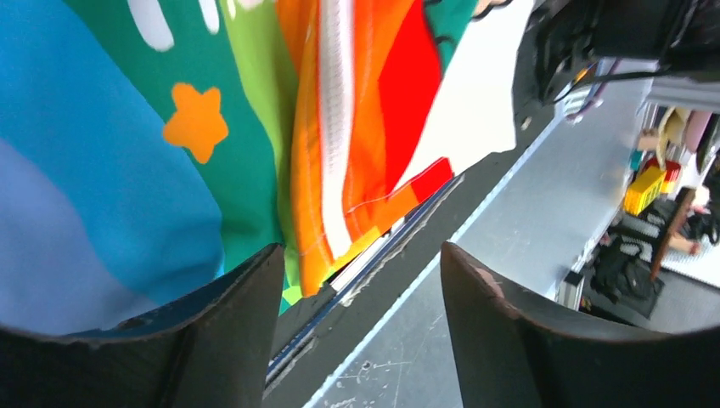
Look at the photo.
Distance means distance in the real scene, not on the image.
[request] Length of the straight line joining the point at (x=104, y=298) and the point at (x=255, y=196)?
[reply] Approx. 6.8 centimeters
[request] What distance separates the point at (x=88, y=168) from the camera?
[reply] Approx. 11.6 centimeters
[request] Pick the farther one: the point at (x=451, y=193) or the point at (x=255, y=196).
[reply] The point at (x=451, y=193)
